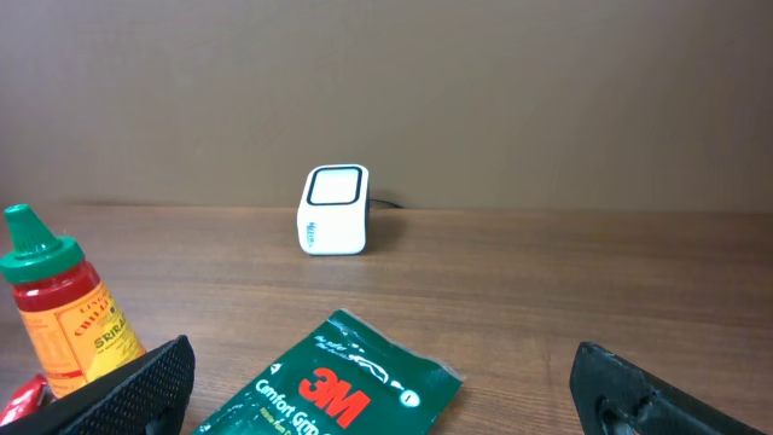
How far is the white barcode scanner near (333,199) from me, looking through this camera?
Answer: 52.4 cm
Is the bottle near (79,330) inside 20 cm of the manipulator's finger tips?
Answer: no
Do you need to move left to be aligned with the white barcode scanner near (333,199)?
Answer: yes
